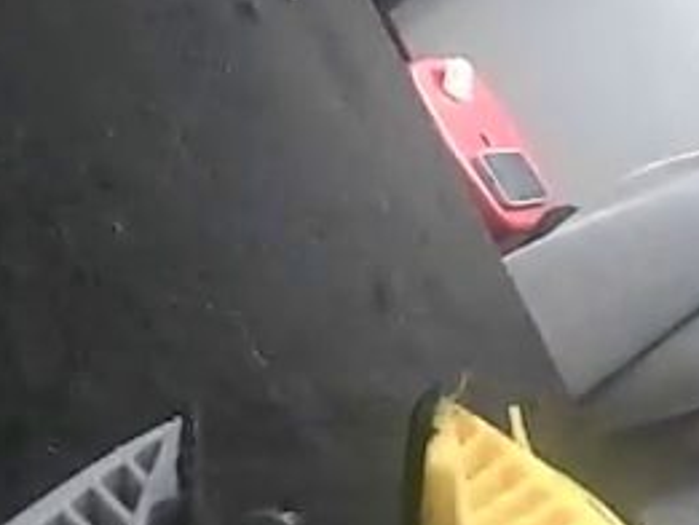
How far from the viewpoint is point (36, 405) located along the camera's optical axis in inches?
10.55

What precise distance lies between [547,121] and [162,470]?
250.6 centimetres

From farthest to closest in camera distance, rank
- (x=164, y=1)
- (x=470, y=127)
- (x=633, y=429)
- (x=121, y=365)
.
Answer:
1. (x=470, y=127)
2. (x=633, y=429)
3. (x=164, y=1)
4. (x=121, y=365)

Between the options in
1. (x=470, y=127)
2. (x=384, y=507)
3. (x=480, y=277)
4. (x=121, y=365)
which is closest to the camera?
(x=121, y=365)

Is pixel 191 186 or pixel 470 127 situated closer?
pixel 191 186

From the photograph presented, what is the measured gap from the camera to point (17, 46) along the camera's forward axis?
1.089ft

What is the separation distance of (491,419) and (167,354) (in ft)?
0.509

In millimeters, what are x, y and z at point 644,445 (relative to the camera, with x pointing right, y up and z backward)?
(161, -100, -666)

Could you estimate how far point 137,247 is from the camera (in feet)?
1.068

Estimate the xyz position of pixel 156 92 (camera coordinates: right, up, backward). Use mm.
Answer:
(-59, 52, -374)

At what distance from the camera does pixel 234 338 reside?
13.28 inches

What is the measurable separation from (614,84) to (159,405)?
231.6 centimetres

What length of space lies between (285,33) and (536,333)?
0.158m

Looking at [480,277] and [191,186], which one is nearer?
[191,186]

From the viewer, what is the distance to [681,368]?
2.138 ft

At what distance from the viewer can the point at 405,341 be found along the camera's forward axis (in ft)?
1.355

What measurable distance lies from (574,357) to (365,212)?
27.1 centimetres

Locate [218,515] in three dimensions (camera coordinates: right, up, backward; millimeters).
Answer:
(-32, -61, -294)

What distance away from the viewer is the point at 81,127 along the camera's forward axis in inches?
13.23

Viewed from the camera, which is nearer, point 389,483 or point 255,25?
point 389,483

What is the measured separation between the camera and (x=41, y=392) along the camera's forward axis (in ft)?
0.892

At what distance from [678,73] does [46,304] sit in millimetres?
2310

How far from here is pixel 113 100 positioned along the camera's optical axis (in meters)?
0.354
